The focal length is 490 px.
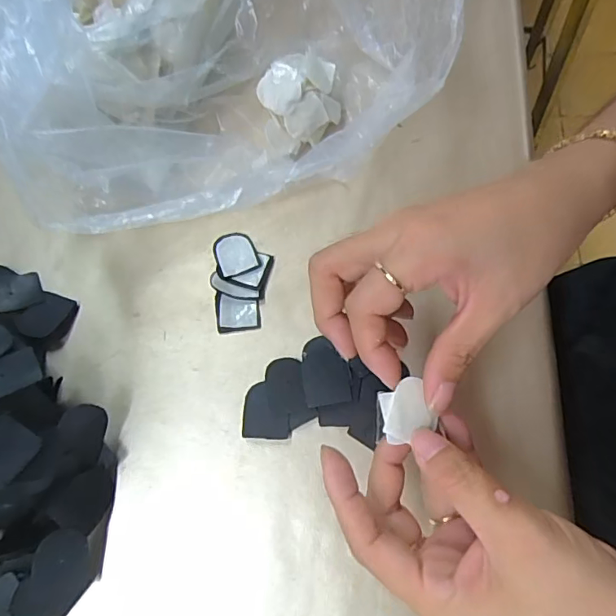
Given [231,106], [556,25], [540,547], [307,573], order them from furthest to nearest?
[556,25], [231,106], [307,573], [540,547]

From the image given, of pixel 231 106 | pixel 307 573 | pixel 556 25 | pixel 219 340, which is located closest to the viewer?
pixel 307 573

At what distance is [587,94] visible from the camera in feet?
4.07

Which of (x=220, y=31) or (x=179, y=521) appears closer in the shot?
(x=179, y=521)

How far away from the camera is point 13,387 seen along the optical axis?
261mm

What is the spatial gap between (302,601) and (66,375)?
0.646ft

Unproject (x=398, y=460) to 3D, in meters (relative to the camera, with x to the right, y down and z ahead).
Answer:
(0.041, 0.070, 0.224)

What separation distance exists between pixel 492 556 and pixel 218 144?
27.8 centimetres

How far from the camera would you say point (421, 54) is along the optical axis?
33.3 centimetres

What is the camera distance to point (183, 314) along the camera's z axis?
0.32 m

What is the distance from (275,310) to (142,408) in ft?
0.34

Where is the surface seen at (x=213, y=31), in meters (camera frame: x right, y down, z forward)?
(-0.066, -0.191, 0.342)

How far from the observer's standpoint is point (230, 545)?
0.912 feet

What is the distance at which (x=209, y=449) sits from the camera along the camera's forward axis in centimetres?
29.3

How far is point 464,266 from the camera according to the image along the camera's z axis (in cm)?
20.9

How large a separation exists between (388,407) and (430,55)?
25.2 centimetres

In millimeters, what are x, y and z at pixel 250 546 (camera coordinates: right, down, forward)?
(-32, 135, 276)

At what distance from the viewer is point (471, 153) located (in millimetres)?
357

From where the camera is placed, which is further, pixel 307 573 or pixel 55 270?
pixel 55 270

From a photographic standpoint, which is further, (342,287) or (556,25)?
(556,25)

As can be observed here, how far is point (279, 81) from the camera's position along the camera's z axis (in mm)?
323

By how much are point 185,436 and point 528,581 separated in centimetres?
19.6

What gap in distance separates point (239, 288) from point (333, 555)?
0.551 feet
